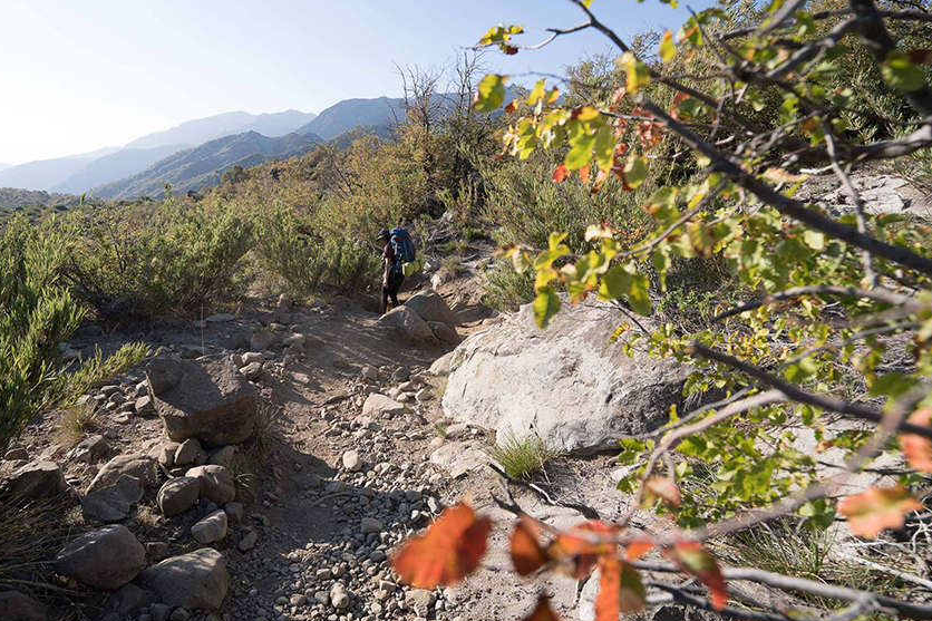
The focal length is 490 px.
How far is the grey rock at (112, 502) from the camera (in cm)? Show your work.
Opposite edges: (83, 517), (141, 487)
Actual span ≈ 37.5 cm
Span in the image = √((141 − 83)² + (517 − 487)²) = 65 px
Distance = focal length × actual span ÷ span in the image = 490 × 37.5 ÷ 65 = 282.7 cm
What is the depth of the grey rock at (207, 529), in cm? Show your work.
Opposite edges: (192, 537), (227, 517)
Actual span ≈ 23.6 cm
Span in the image = √((227 − 192)² + (537 − 517)²) = 40 px
Distance = focal length × actual span ÷ span in the image = 490 × 23.6 ÷ 40 = 289.1 cm
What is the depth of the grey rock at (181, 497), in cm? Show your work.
Opposite edges: (156, 496), (199, 496)
Actual span ≈ 26.3 cm
Span in the image = 199 − 156 = 43 px
Distance = focal length × actual span ÷ span in the image = 490 × 26.3 ÷ 43 = 299.7 cm
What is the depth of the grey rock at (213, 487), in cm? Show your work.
Opposite edges: (185, 476), (232, 476)
Actual span ≈ 30.4 cm
Span in the image = 232 − 185 = 47 px
Distance = focal length × actual span ÷ span in the image = 490 × 30.4 ÷ 47 = 316.9 cm
